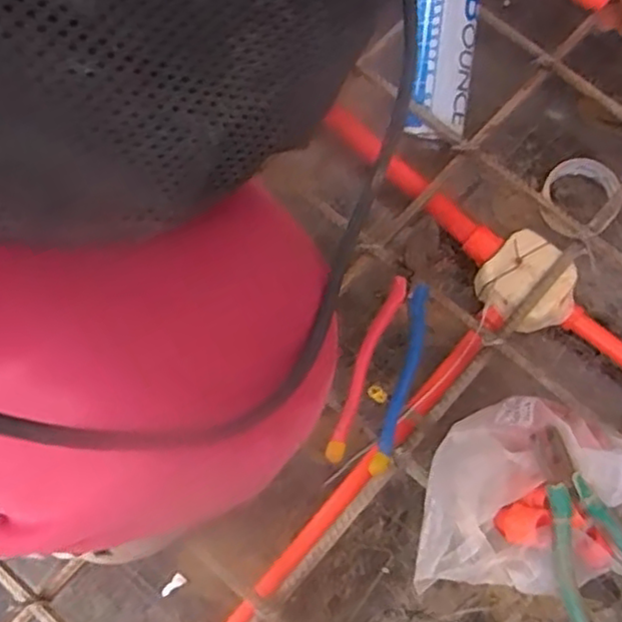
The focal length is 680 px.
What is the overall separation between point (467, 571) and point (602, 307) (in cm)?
33.4

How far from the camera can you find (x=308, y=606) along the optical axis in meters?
0.637

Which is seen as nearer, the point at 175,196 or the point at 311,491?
the point at 175,196

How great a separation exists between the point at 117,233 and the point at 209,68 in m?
0.056

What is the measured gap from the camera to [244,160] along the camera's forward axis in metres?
0.229

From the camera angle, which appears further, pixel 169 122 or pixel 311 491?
pixel 311 491

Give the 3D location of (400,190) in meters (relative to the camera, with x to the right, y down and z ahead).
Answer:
(0.105, -0.132, 0.774)

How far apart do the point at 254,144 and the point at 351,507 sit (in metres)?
0.464

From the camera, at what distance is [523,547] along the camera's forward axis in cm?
57.0

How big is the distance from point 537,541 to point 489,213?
14.78 inches

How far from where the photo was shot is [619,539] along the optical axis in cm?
58.7

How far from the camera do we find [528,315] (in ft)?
2.237

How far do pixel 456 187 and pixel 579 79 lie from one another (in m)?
0.172

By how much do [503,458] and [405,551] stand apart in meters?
0.149

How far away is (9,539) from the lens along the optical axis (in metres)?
0.281

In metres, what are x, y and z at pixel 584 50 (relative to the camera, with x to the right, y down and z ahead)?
(0.357, -0.333, 0.880)

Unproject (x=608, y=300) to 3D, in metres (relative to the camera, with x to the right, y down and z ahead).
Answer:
(0.332, -0.009, 0.733)

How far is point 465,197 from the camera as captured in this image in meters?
0.788

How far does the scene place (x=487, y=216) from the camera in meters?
0.778

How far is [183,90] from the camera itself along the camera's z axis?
203 millimetres
